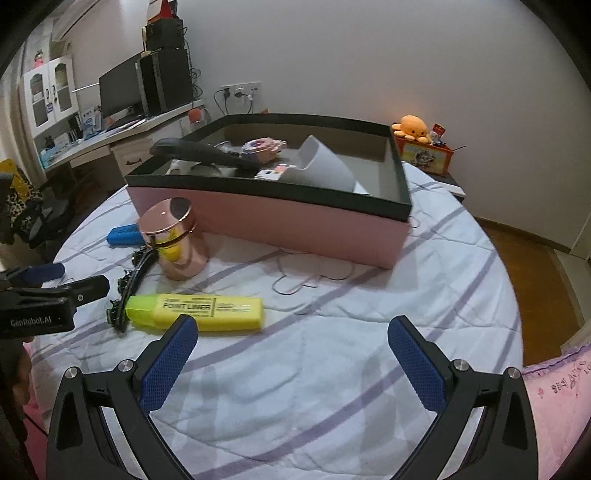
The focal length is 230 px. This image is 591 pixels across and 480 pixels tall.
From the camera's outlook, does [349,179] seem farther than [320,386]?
Yes

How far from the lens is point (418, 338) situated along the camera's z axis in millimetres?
81

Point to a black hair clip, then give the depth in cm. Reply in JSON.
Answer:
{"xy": [131, 284], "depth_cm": 14.5}

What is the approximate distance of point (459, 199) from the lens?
860mm

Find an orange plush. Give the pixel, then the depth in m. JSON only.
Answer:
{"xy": [410, 127], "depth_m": 0.849}

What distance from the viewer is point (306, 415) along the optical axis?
0.310 feet

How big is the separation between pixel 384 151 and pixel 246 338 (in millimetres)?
307

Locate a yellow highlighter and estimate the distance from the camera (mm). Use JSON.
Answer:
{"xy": [200, 311], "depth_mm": 130}

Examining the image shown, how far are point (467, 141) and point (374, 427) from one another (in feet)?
4.98

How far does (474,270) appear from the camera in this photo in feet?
0.51

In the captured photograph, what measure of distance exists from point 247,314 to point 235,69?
1.34 metres

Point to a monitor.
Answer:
(122, 92)

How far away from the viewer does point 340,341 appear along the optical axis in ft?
0.41

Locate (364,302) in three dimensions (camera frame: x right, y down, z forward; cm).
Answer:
(4.8, 3.3, 14.3)

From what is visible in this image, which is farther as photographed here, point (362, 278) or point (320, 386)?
point (362, 278)

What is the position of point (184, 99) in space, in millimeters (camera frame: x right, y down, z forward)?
(-584, -836, 934)

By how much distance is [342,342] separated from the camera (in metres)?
0.12

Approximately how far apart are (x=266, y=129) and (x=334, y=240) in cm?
26.4

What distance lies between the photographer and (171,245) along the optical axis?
0.469 ft

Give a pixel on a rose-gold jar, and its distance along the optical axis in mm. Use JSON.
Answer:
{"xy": [176, 238], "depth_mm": 142}

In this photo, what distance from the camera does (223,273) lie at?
0.17 metres

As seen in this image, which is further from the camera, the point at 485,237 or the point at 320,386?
the point at 485,237

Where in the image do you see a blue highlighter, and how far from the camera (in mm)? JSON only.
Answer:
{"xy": [124, 233], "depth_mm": 188}
